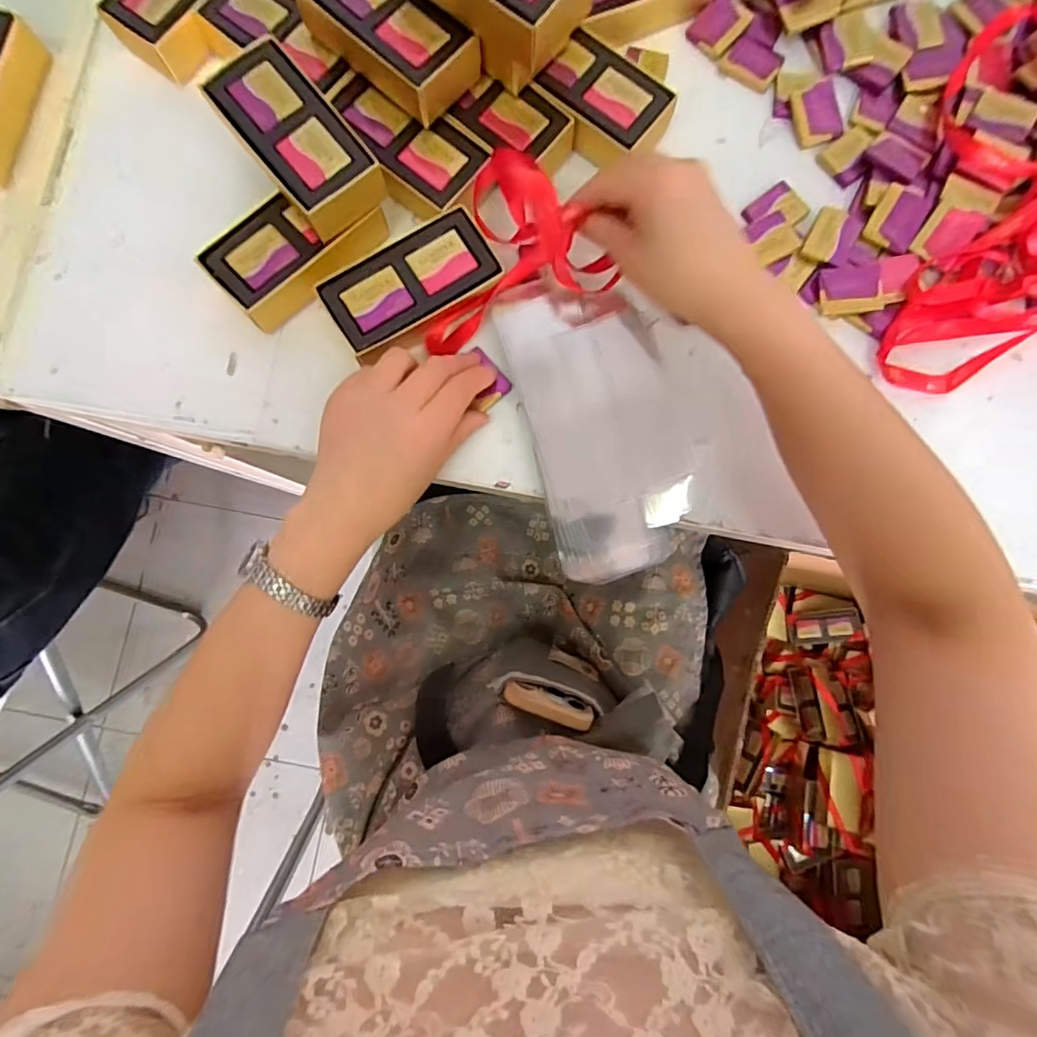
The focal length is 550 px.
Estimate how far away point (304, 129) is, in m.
0.333
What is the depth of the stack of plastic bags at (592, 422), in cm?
36.9
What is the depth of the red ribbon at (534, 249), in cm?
35.5
